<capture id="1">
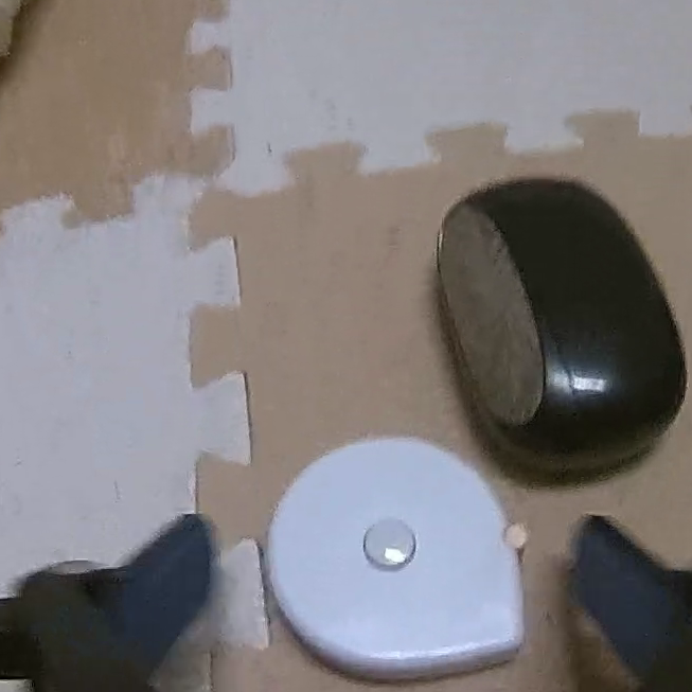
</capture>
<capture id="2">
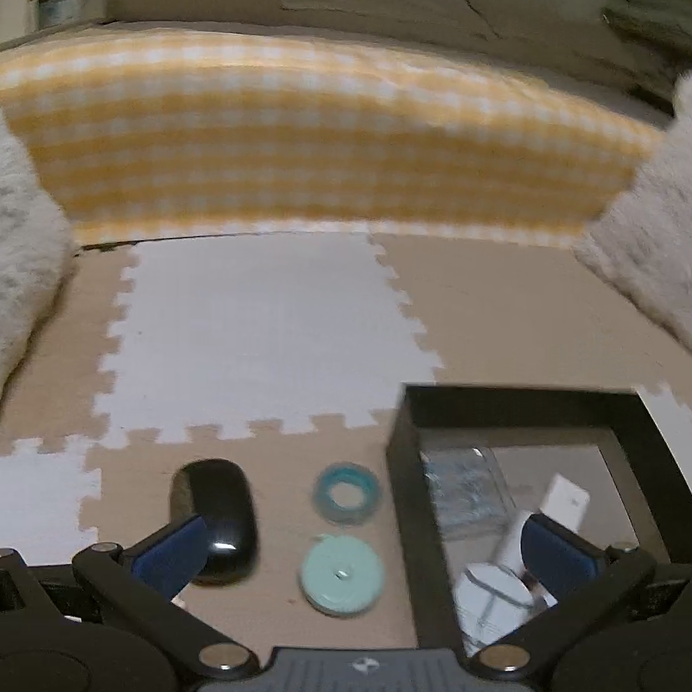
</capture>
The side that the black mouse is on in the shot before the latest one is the right.
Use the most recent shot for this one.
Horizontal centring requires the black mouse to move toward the right.
